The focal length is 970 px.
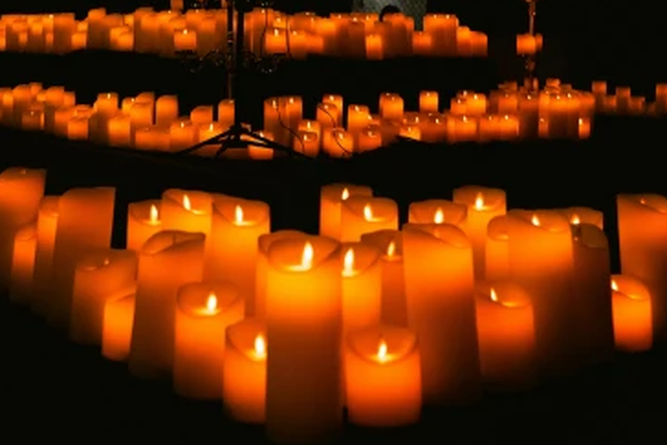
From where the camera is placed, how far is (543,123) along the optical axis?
12.4 feet

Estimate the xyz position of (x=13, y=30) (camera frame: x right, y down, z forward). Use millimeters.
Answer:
(-1752, -1052, 5147)

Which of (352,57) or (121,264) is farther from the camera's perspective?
(352,57)

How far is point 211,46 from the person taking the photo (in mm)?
3896

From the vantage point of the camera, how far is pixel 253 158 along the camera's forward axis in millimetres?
3009

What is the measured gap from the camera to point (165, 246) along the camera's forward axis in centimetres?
107

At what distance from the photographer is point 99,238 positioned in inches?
52.2

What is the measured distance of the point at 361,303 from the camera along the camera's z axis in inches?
39.9

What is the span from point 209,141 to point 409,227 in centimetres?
190

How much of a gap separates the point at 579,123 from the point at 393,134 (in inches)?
32.1

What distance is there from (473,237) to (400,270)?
0.27 meters

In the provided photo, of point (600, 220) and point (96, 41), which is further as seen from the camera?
point (96, 41)

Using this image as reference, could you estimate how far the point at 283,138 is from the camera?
10.8 ft

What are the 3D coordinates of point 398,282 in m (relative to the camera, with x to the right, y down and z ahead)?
(0.07, 0.07, 1.07)

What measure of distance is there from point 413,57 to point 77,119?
158 cm

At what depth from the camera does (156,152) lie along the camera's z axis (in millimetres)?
2893

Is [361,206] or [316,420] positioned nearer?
[316,420]

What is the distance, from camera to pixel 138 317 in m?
1.09

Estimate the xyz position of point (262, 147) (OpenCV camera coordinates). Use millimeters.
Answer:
(-227, -241, 3086)

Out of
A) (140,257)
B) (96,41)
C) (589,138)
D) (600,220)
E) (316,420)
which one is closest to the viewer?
(316,420)

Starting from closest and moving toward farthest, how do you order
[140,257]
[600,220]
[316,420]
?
[316,420]
[140,257]
[600,220]

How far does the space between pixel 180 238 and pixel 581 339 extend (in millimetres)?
467

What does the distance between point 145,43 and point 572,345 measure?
3469mm
